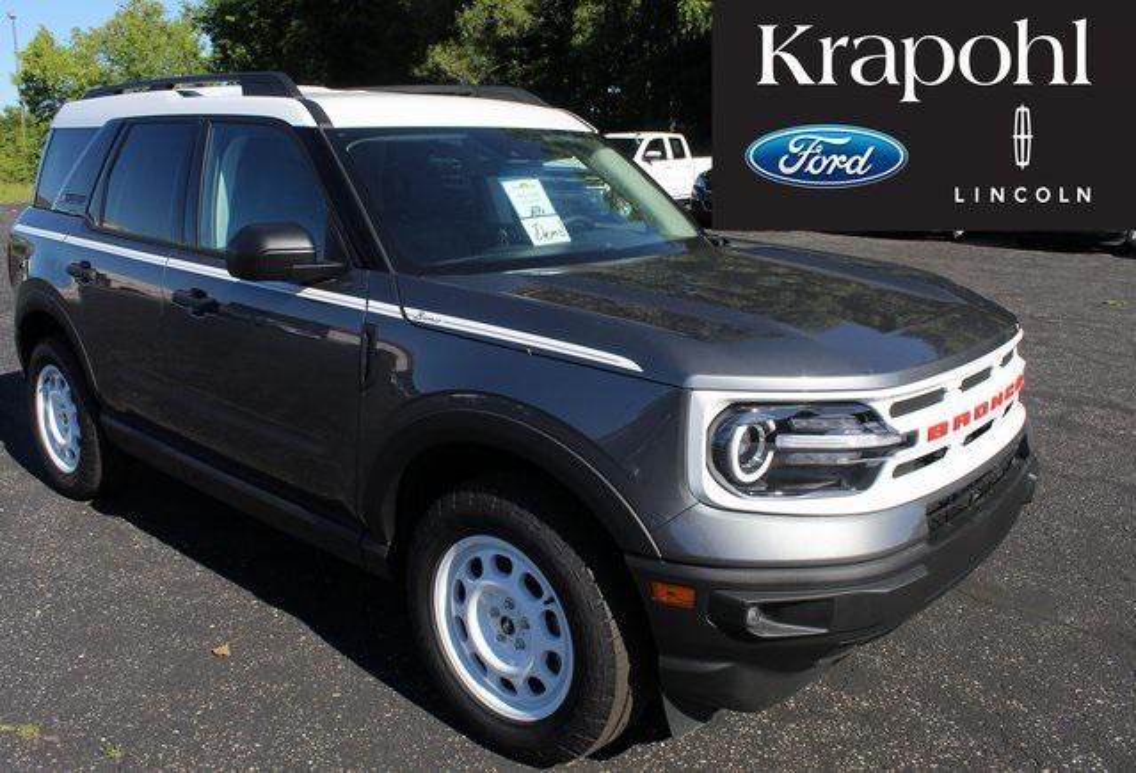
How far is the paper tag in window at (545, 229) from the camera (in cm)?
356.6
